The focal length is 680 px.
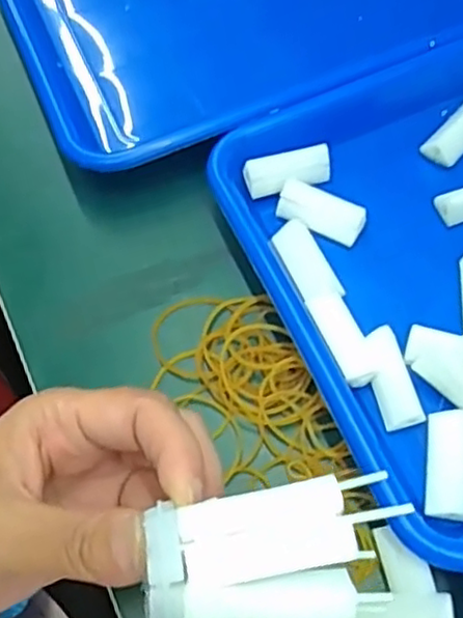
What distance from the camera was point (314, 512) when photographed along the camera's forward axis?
185mm

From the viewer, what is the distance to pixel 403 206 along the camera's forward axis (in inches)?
14.51

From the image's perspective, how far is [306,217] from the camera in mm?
360

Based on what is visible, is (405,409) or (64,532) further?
(405,409)

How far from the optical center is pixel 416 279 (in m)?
0.35

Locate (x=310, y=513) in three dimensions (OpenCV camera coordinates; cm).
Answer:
(2.2, 5.6, 18.4)

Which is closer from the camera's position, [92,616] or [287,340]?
[287,340]

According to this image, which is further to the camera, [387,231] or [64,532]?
[387,231]

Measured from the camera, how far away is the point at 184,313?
0.35m

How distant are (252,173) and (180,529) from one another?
0.23 metres

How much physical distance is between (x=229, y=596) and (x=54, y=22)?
1.284 ft

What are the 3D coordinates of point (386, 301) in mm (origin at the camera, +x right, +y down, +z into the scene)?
(79, -4, 343)

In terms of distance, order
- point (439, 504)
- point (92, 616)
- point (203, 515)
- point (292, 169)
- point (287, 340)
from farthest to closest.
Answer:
point (92, 616) > point (292, 169) > point (287, 340) > point (439, 504) > point (203, 515)

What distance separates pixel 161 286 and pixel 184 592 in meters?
0.20

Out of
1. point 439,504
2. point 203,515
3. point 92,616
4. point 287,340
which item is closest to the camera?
point 203,515

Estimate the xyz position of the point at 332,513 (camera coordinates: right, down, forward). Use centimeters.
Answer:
(2.8, 5.6, 18.5)

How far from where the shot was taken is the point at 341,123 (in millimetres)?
383

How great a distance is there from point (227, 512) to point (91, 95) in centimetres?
30.7

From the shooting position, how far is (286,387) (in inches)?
12.71

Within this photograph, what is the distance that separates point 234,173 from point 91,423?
0.615 feet

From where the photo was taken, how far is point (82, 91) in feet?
1.39

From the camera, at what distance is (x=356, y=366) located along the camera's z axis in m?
0.31
